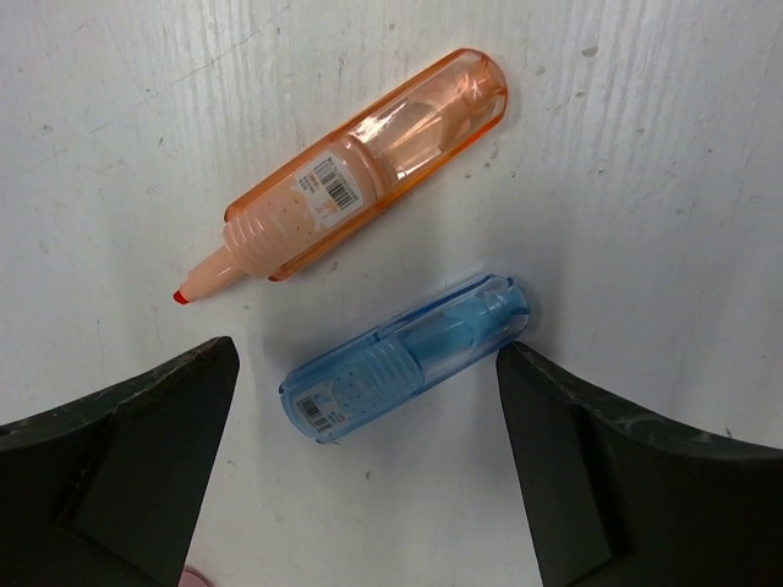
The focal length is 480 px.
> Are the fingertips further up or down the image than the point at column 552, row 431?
Up
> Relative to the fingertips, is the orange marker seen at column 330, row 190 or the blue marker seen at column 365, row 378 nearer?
The blue marker
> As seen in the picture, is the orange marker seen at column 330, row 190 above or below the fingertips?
Above
